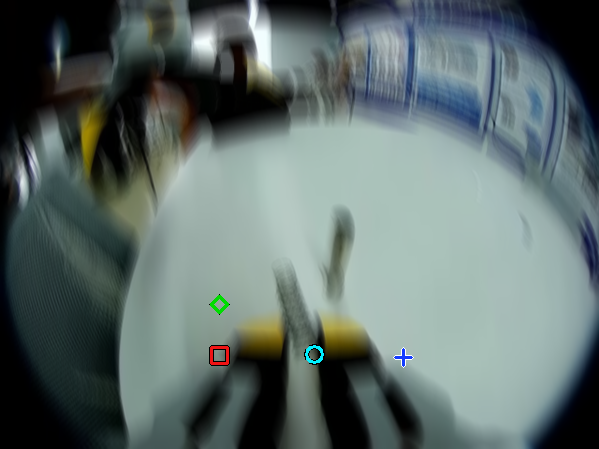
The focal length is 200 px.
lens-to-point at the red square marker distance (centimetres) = 10.3
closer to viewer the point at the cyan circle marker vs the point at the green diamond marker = point at the cyan circle marker
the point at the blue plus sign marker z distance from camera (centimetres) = 9.9
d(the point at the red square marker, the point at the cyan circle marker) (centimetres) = 6.3
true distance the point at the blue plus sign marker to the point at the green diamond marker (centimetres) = 13.6
